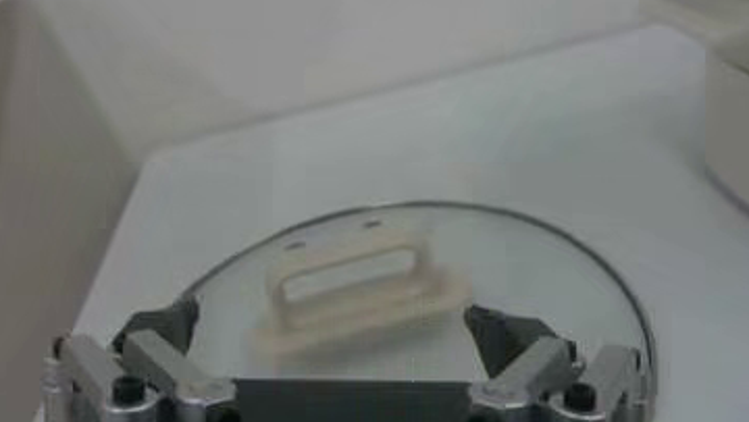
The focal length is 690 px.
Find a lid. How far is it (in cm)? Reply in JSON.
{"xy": [336, 304], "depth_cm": 35.5}
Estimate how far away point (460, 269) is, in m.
0.410
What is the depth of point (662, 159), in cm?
46.4
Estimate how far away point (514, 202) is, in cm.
46.4
